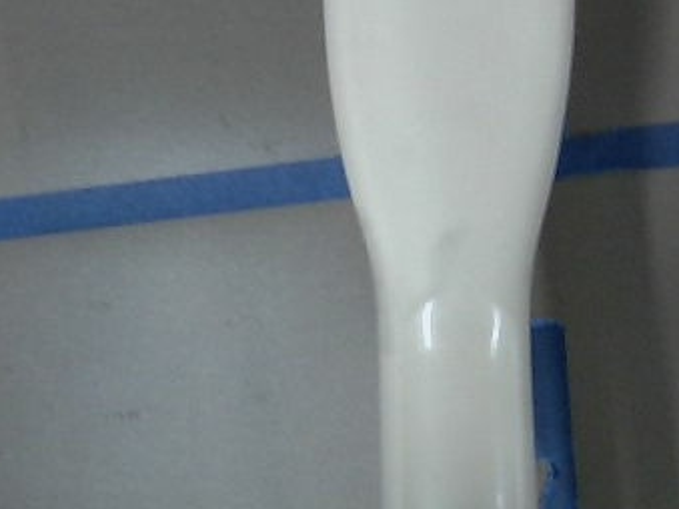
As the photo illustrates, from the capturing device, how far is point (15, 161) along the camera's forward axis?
0.244 meters

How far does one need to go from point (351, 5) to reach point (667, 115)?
110 millimetres

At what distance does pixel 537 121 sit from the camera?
139 millimetres

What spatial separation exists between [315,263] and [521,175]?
0.105 meters

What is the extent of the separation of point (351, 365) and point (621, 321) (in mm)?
68

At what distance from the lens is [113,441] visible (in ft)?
0.818

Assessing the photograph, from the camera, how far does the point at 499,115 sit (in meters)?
0.137

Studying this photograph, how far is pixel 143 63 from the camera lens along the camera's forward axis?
0.238m

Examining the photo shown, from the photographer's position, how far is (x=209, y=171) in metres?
0.238

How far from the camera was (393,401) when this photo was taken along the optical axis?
0.458 ft

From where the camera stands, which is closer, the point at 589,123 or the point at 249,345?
the point at 589,123

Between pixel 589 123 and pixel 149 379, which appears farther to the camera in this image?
pixel 149 379

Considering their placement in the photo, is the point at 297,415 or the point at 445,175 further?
the point at 297,415

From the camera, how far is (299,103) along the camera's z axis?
0.766 ft

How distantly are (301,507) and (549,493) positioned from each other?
0.064 meters

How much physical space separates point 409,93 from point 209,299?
119 mm

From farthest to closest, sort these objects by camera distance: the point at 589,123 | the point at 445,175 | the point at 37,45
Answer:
the point at 37,45 → the point at 589,123 → the point at 445,175

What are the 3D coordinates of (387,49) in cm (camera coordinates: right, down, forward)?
(0.7, -3.0, 13.8)

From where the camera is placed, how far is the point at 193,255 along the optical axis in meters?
0.241

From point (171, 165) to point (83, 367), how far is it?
0.192ft

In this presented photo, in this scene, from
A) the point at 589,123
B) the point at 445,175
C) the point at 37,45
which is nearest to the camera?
the point at 445,175

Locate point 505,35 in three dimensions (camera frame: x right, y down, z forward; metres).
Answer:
(0.025, -0.032, 0.137)

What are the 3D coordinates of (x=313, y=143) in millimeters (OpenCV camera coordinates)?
(-6, -28, 234)
